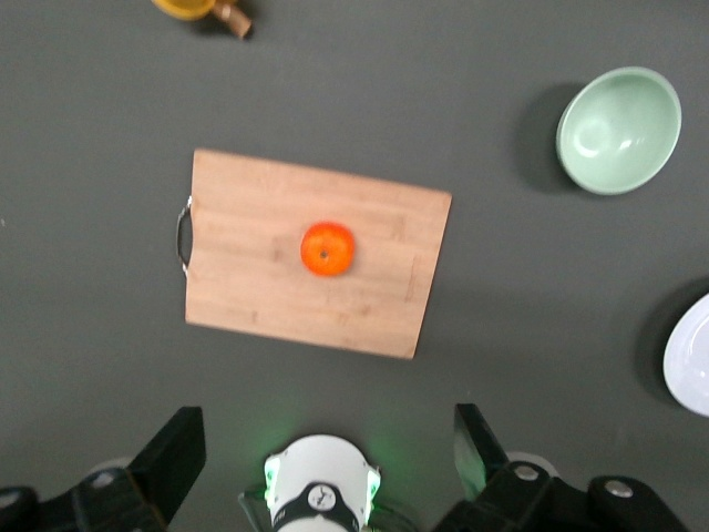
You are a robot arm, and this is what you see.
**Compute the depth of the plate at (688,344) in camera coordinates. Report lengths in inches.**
~23.7 in

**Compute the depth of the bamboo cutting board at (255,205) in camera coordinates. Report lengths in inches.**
~22.0 in

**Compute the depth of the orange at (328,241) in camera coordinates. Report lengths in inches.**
~20.2 in

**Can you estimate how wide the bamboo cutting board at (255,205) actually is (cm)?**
~32.6 cm

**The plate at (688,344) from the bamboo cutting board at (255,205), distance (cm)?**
~63.1 cm

